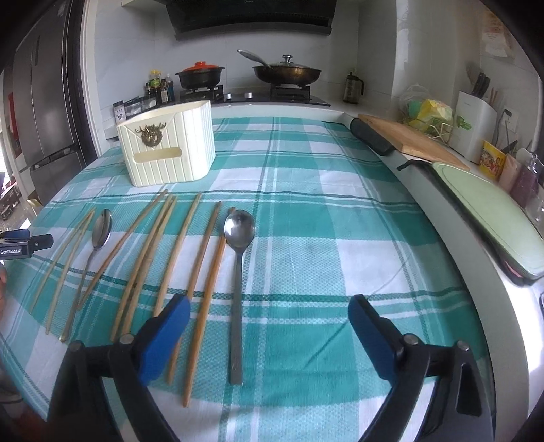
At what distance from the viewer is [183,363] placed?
134mm

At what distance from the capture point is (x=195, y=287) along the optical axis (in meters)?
0.19

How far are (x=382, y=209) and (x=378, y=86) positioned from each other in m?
0.84

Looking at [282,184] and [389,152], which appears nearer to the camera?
[282,184]

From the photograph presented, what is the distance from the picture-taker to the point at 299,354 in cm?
14.4

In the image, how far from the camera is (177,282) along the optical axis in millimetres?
192

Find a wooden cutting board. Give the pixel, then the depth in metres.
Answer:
(408, 143), 0.320 metres

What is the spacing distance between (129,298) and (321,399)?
196 mm

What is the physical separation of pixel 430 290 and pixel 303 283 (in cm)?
15.1

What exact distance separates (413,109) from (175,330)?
0.89 meters

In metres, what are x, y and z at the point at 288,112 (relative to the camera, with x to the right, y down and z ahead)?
(0.072, -0.434, 0.645)

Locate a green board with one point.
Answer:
(490,214)

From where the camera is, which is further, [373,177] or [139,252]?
[373,177]

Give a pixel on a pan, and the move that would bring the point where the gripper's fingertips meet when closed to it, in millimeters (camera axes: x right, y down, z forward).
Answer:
(287, 73), offset (80, -716, 554)

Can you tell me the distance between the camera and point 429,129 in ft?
1.69

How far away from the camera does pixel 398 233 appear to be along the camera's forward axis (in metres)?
0.24

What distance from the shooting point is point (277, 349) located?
148 millimetres

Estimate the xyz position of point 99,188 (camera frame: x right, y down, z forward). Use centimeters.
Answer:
(-37.7, -10.3, 34.3)

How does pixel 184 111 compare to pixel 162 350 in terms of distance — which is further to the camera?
pixel 184 111

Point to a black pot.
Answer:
[201,77]

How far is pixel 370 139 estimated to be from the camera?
43.5cm
